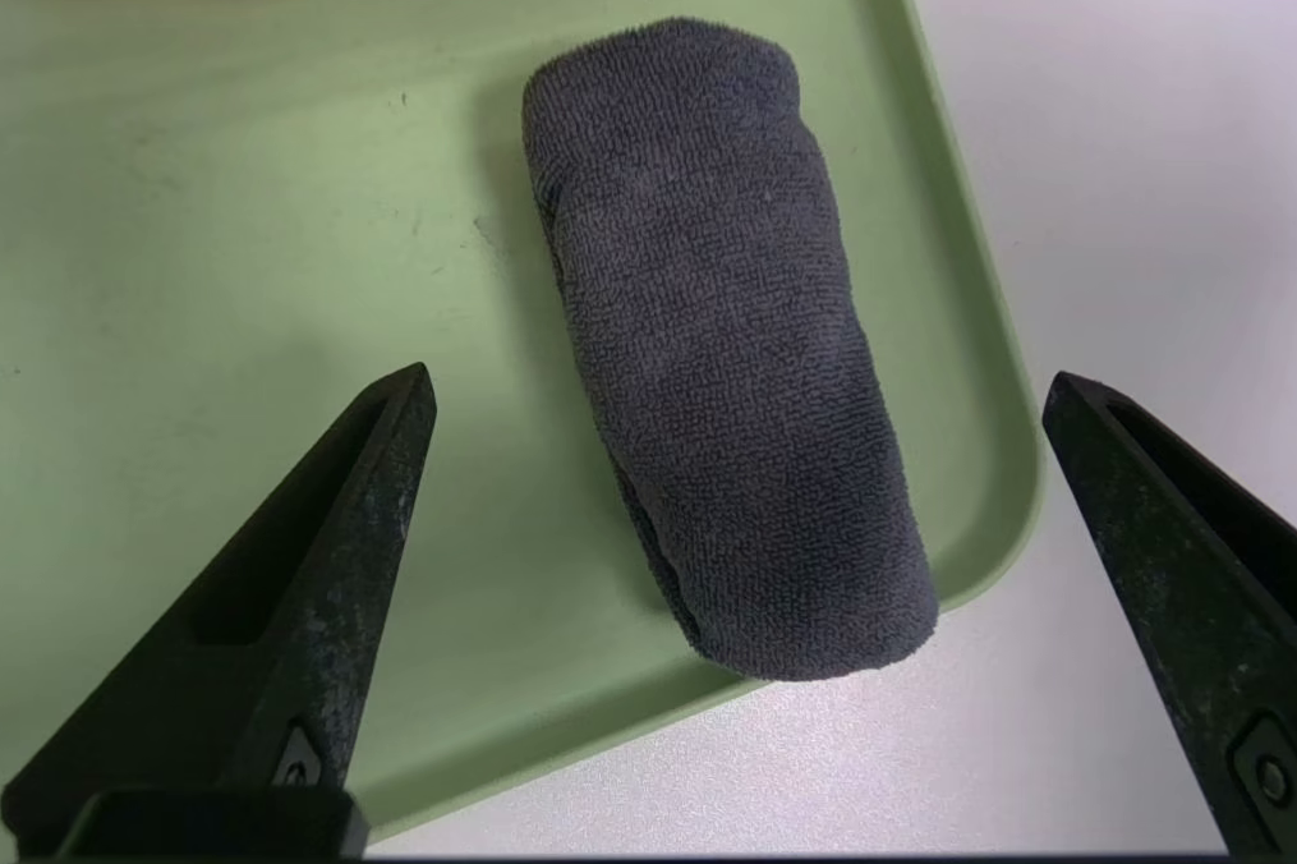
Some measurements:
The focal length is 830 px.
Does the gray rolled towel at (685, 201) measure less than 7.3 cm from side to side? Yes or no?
yes

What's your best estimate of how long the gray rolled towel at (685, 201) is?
approximately 12.2 cm

